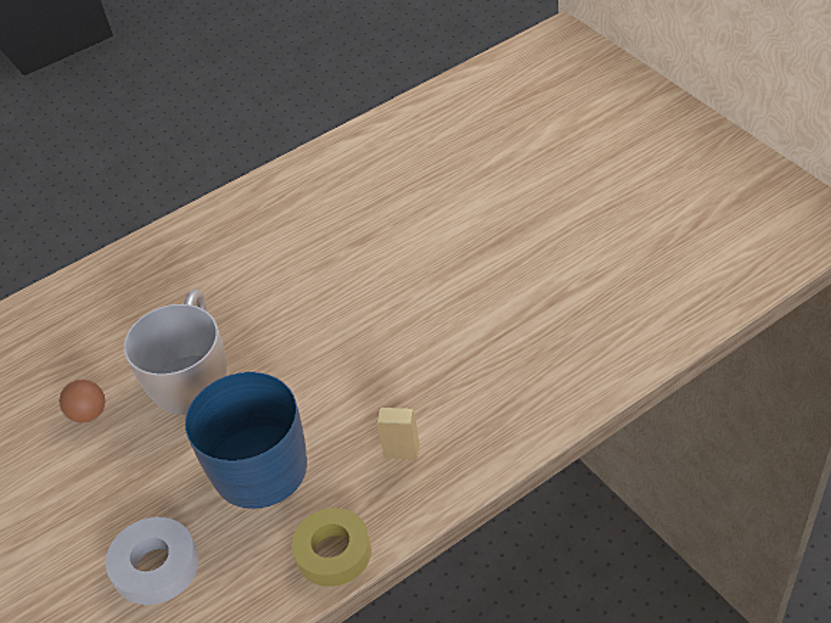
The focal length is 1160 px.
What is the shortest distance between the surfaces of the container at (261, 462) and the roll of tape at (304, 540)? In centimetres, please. 3.7
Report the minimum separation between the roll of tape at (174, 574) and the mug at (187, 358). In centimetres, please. 11.6
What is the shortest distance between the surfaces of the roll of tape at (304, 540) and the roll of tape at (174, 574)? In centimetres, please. 8.1
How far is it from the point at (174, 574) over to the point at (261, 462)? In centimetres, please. 11.4
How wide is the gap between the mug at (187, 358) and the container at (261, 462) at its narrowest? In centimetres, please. 3.6
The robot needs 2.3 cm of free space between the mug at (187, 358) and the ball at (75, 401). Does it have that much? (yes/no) yes
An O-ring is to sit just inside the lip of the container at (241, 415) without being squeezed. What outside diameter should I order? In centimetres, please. 9.1
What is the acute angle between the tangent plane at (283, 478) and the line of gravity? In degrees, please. 4
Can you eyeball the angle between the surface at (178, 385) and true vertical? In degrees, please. 2
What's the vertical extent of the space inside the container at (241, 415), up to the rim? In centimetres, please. 7.1
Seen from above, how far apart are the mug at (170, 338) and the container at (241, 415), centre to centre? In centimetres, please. 12.4
